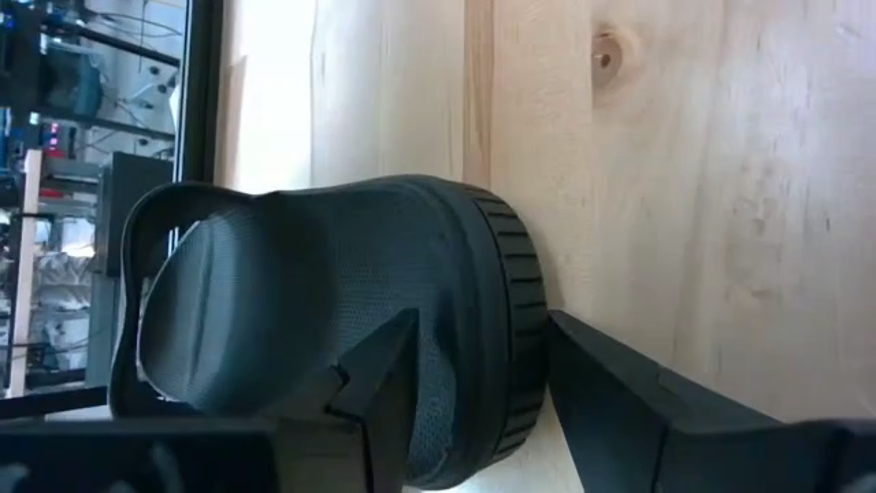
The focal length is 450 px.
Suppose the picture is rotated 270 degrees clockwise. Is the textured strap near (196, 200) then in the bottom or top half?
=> bottom
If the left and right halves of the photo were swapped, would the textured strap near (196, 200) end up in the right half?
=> yes
